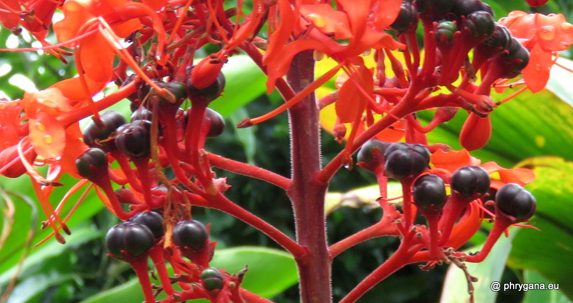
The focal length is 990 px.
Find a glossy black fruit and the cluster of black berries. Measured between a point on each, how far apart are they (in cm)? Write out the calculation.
Glossy black fruit: at (129, 239), depth ≈ 20.2 cm
Cluster of black berries: at (436, 185), depth ≈ 20.9 cm
Offset across the image ≈ 6.5 cm
Depth offset = 20.9 - 20.2 = 0.7 cm
Distance = √(offset across the image² + depth offset²) = √(6.5² + 0.7²) = 6.5 cm
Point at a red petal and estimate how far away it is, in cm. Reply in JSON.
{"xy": [353, 96], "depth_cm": 20.2}
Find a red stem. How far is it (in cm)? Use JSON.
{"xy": [248, 220], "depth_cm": 22.1}
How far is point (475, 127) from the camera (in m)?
0.232
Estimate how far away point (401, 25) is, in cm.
20.1
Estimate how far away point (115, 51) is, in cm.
19.3
